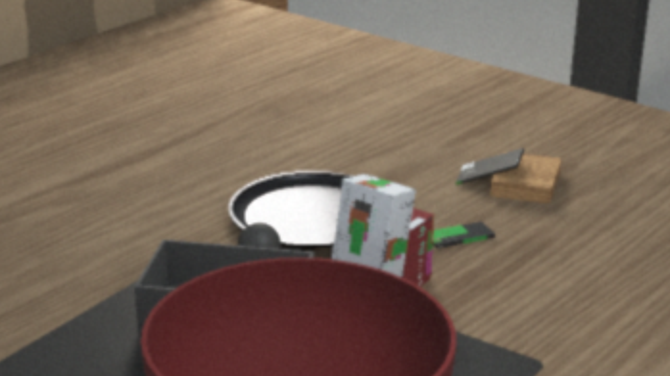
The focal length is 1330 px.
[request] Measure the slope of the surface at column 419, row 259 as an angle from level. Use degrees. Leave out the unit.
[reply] 90
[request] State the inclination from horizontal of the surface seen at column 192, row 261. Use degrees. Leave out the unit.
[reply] 90
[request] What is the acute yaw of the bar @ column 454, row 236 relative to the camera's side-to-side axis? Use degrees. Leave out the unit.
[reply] 22
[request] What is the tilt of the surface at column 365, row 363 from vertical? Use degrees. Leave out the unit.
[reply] 47
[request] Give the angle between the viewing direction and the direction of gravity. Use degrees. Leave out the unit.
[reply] 65
